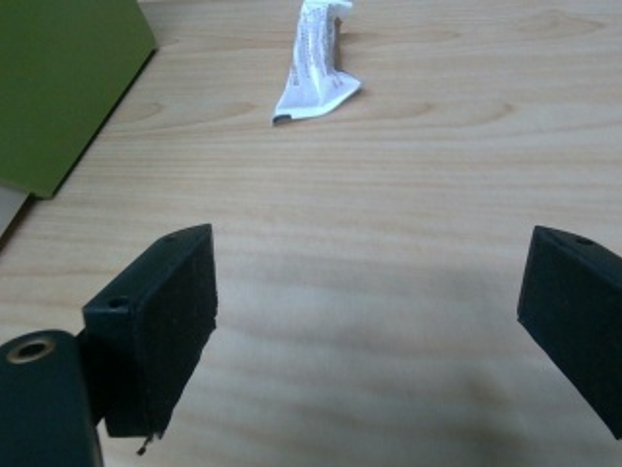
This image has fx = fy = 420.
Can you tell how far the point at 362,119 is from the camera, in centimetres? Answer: 19
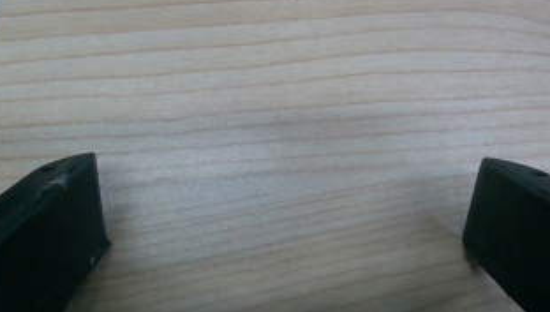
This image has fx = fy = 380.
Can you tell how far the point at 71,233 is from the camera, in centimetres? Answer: 7
